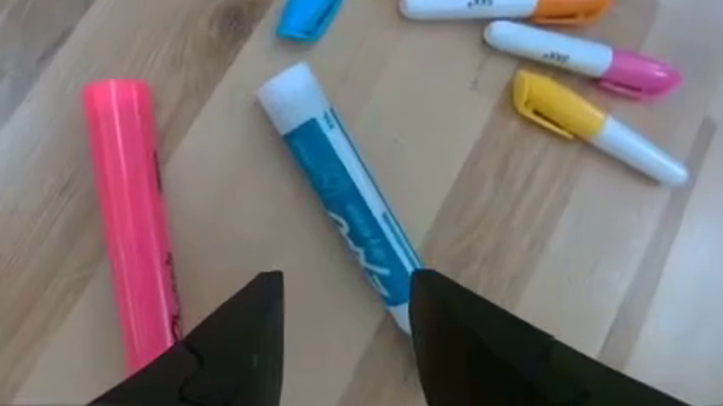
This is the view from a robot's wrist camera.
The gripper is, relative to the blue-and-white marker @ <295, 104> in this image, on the right.
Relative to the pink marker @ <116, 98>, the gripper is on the right.
